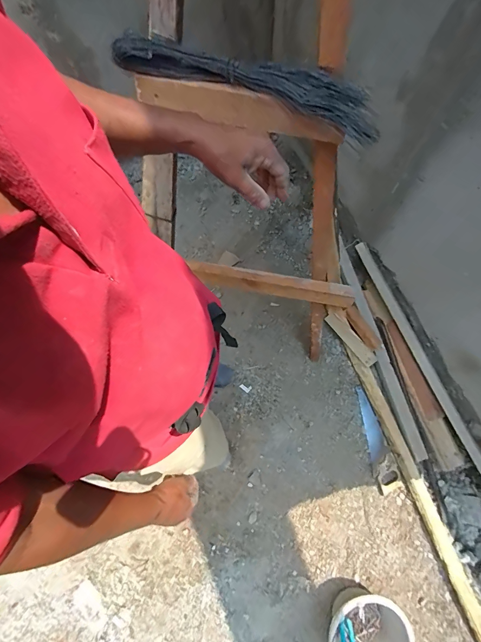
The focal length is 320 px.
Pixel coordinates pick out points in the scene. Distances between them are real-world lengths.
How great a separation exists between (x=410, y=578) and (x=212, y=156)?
62.53 inches

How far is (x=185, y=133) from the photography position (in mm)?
412

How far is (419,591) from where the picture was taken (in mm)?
1211

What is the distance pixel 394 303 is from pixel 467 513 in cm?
88.6

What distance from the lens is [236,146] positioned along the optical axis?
42.3 cm

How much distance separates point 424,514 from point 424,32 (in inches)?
61.11

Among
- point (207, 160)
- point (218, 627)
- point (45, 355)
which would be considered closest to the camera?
point (45, 355)

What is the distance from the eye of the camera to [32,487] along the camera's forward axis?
335 millimetres

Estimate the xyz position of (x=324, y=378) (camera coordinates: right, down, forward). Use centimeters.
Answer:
(35.7, 24.4, 136.0)

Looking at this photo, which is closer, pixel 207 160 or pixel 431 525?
pixel 207 160

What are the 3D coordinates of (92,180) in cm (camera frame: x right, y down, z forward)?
(-10.6, -10.1, 23.1)

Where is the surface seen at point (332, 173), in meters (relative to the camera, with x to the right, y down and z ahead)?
(0.195, -0.312, 0.678)

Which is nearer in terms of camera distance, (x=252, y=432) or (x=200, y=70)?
(x=200, y=70)

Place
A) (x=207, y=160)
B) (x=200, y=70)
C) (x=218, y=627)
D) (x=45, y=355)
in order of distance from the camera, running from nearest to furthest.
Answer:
(x=45, y=355) → (x=207, y=160) → (x=200, y=70) → (x=218, y=627)

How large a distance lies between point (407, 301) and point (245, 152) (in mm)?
1080

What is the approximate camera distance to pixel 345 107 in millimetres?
523

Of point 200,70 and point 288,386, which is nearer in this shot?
point 200,70

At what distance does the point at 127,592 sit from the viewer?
3.991 ft

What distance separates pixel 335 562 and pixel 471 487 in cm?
64.0

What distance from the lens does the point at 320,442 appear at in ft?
4.261

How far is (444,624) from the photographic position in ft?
3.894

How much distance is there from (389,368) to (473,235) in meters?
0.613

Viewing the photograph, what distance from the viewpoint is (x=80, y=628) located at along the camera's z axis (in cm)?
119.4
